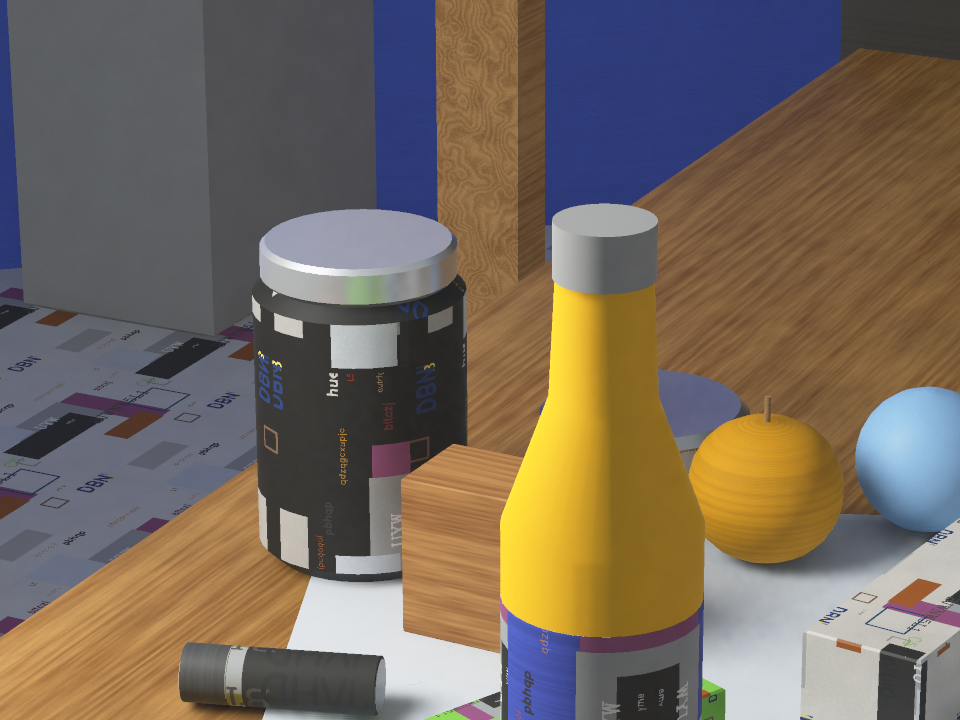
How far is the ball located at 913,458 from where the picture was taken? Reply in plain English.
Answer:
It's roughly 1.29m from the lens.
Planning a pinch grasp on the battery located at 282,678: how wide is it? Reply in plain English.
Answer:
Just about 0.02m.
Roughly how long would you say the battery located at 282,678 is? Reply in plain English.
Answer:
It comes to about 0.07m.
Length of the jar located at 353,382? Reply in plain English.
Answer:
About 0.14m, I think.
